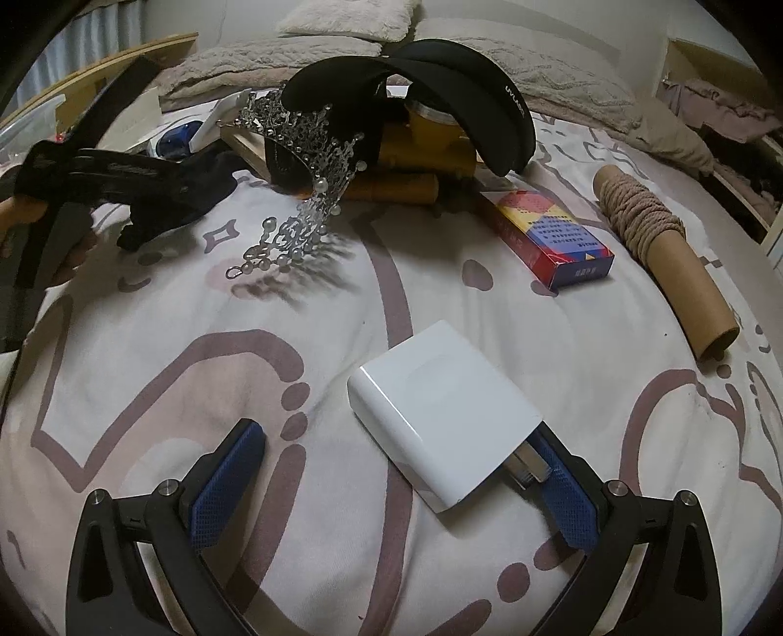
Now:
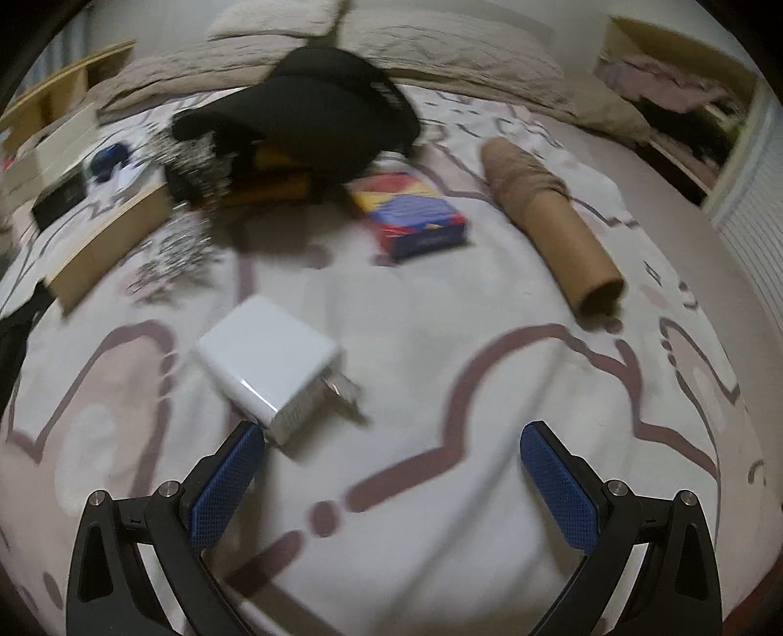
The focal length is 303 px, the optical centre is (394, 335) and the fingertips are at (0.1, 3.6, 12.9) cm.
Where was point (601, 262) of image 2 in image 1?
[722, 310]
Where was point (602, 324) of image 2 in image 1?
[714, 368]
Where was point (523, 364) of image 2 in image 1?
[674, 409]
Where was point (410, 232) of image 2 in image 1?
[571, 260]
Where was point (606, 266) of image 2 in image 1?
[726, 314]
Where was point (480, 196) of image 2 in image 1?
[603, 226]
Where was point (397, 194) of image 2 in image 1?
[544, 215]
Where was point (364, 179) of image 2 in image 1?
[502, 193]
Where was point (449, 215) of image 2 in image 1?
[598, 246]
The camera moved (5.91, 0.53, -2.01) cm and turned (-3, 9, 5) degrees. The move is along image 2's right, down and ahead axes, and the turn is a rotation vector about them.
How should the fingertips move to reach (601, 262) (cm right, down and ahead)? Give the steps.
Same point in image 1: (722, 310)
Lens distortion: too large to triangulate
Depth ~ 14.9 cm
Right of the camera ~ 12.6 cm
Down from the camera ~ -4.5 cm
From the fingertips = (right, down, depth) - fingertips = (12.6, -4.5, 14.9) - (0.1, 3.6, 12.9) = (12.5, -8.1, 2.0) cm
Between the fingers? no
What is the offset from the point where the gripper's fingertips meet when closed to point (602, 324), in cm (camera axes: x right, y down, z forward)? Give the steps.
Same point in image 1: (714, 368)
Lens distortion: too large to triangulate
Depth ~ 16.4 cm
Right of the camera ~ 13.6 cm
Down from the camera ~ -0.8 cm
From the fingertips = (right, down, depth) - fingertips = (13.6, -0.8, 16.4) - (0.1, 3.6, 12.9) = (13.5, -4.4, 3.5) cm
Between the fingers? no
